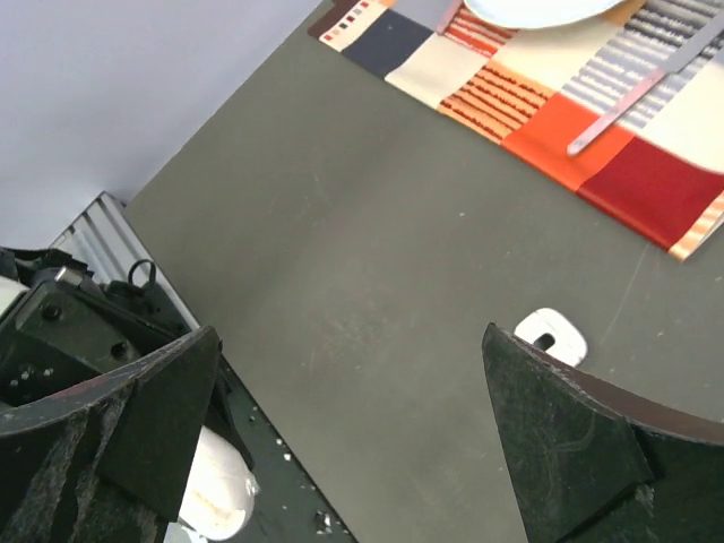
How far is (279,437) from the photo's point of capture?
43.7 cm

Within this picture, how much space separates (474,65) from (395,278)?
271 millimetres

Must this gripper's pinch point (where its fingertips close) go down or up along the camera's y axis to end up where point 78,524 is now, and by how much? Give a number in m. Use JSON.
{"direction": "down", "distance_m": 0.022}

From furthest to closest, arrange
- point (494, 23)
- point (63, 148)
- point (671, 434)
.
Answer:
point (63, 148) → point (494, 23) → point (671, 434)

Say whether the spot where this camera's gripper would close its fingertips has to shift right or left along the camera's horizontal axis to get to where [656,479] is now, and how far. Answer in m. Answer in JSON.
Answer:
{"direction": "right", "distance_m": 0.047}

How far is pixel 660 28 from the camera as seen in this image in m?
0.443

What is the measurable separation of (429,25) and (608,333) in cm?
42.9

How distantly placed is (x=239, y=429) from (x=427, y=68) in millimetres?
464

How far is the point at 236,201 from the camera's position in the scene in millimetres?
569

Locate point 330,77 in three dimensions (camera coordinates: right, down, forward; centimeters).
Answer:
(-4.1, -26.3, 58.8)

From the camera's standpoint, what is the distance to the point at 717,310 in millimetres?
345

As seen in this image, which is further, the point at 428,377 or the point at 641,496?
the point at 428,377

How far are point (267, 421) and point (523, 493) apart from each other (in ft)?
1.214

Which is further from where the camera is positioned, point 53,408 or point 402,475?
point 402,475

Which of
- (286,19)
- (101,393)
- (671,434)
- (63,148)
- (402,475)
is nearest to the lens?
(671,434)

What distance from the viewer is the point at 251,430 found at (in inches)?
17.59

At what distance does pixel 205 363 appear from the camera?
13.5cm

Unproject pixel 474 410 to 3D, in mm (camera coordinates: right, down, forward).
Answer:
(97, 116, 382)

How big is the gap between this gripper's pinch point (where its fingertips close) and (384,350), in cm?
28.7

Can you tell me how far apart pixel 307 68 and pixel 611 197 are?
429mm

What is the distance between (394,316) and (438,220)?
11.0 cm

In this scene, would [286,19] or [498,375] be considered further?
[286,19]

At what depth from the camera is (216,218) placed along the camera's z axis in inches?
22.51

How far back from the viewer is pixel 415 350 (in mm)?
418

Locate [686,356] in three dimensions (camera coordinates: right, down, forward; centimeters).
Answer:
(25.3, 6.4, 34.1)

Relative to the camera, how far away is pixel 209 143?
0.629 meters

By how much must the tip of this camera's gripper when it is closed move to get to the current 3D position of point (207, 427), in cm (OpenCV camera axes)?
(-6.6, 4.9, 5.1)
